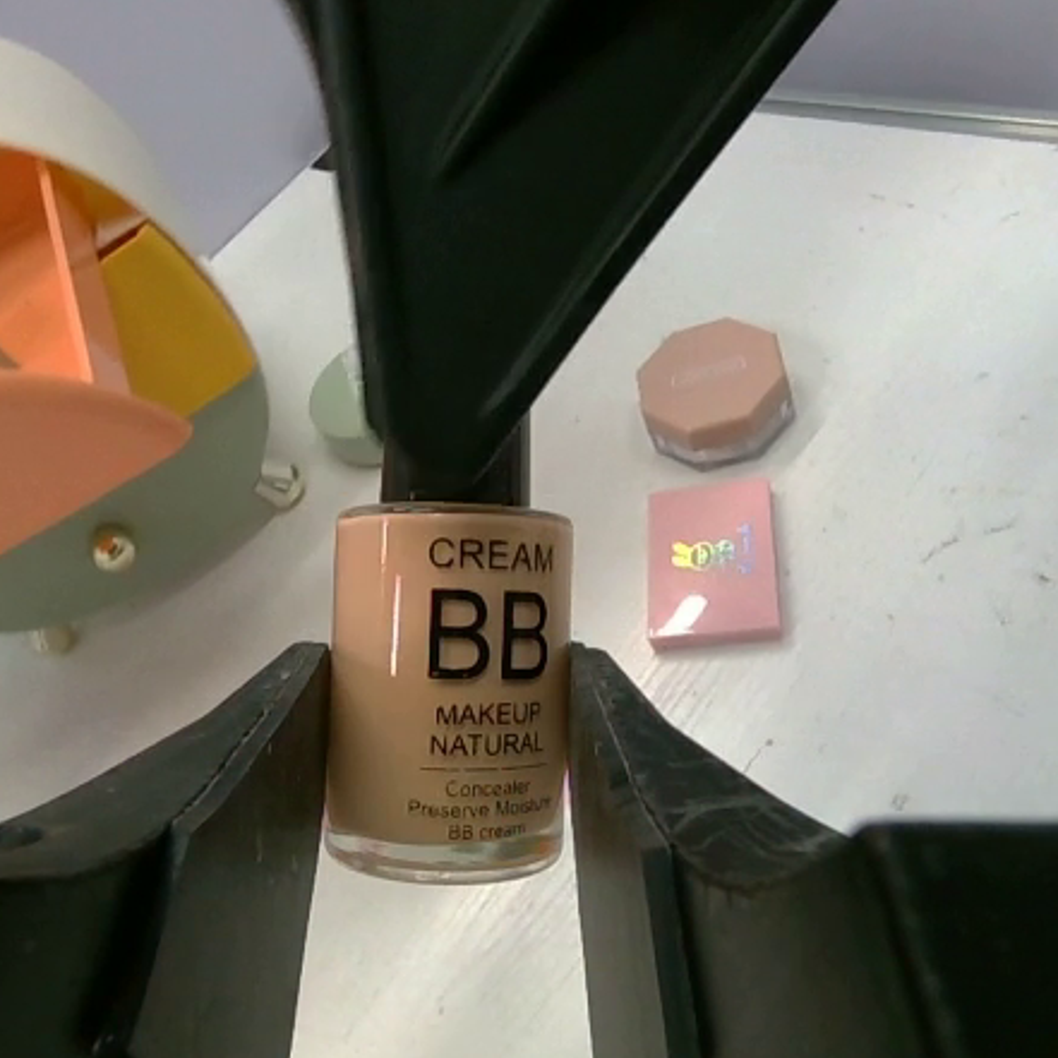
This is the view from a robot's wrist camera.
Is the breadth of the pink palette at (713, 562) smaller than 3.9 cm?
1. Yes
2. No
2
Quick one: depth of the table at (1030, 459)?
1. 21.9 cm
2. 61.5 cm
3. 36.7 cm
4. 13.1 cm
3
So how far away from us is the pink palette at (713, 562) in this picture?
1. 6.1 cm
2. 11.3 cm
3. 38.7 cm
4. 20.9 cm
3
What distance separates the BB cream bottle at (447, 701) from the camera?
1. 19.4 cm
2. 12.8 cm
2
